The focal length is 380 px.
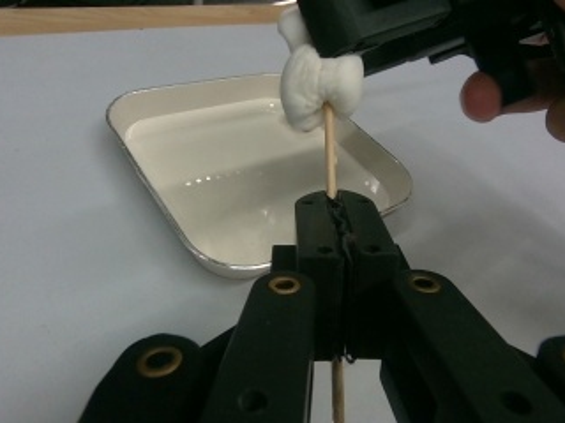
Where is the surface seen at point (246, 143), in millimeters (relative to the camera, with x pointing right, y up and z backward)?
(-24, 46, -259)

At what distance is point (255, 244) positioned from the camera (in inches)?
8.02

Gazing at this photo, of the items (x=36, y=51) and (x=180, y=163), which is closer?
(x=180, y=163)

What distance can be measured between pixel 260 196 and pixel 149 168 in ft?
0.218

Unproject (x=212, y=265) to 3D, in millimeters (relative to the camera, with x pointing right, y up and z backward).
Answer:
(-31, -24, -172)

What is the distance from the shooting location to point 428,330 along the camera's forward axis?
2.33 inches

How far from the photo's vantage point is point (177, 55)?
32.6cm

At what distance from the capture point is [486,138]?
337 mm

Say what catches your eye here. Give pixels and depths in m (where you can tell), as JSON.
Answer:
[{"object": "thin wooden skewer", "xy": [327, 154]}, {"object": "white marshmallow", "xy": [318, 83], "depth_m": 0.101}, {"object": "white tray", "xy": [188, 238]}]

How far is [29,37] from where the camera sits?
29.8 centimetres

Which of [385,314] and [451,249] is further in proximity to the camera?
[451,249]

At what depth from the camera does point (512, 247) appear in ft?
0.801

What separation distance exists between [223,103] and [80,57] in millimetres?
117

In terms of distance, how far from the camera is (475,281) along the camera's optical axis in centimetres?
21.8

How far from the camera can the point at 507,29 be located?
0.485ft

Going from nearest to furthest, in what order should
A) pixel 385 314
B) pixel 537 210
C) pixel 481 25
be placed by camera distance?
pixel 385 314
pixel 481 25
pixel 537 210

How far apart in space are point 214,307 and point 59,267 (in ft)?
0.235

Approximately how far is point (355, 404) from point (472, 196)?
0.181m
